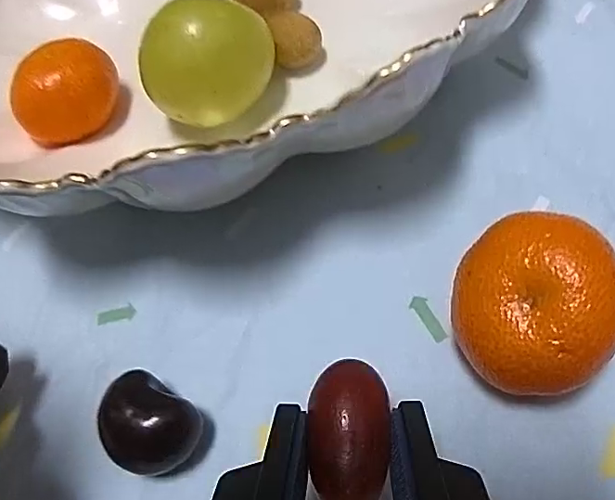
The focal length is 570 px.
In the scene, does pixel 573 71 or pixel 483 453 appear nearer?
pixel 483 453

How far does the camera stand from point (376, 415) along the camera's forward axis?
0.375 ft

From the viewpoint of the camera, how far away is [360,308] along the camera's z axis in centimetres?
17.1

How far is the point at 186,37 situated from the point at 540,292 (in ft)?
0.443

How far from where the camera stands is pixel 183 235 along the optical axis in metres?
0.197

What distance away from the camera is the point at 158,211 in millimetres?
204

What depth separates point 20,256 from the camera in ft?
0.676

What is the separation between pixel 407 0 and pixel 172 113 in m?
0.115

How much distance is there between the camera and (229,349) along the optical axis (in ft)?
0.566

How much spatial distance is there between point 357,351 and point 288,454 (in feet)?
0.229

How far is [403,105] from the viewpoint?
149mm

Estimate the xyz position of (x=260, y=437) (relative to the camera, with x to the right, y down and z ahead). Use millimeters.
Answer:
(-14, 53, 156)

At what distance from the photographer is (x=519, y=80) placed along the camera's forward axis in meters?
0.204

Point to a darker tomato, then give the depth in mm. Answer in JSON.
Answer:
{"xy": [349, 435], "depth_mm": 110}

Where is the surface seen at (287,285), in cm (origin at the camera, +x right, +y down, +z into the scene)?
(-0.6, 1.1, 18.0)

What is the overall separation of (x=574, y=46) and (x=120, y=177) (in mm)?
186

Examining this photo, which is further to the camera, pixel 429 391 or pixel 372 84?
pixel 429 391
